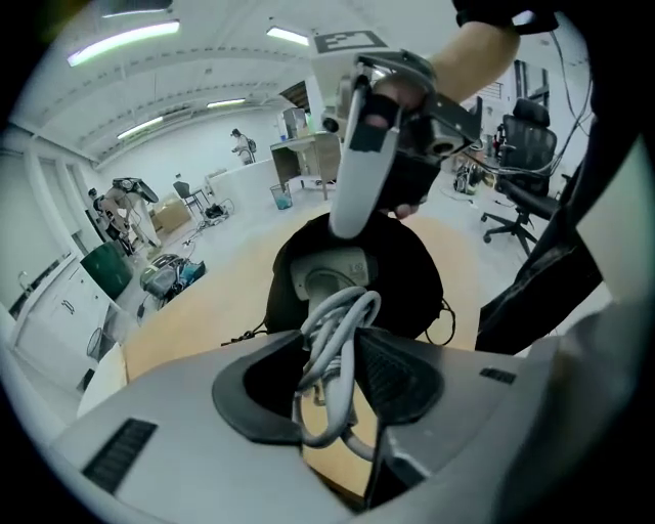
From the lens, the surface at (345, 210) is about 9 centimeters away.
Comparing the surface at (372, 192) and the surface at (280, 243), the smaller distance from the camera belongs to the surface at (372, 192).
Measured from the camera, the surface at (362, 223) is 9 centimeters away.
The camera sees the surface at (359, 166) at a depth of 8 centimeters.
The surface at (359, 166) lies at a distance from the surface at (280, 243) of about 31 centimeters.
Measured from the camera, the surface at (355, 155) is 7 centimeters away.
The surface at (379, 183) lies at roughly 8 centimeters from the camera.
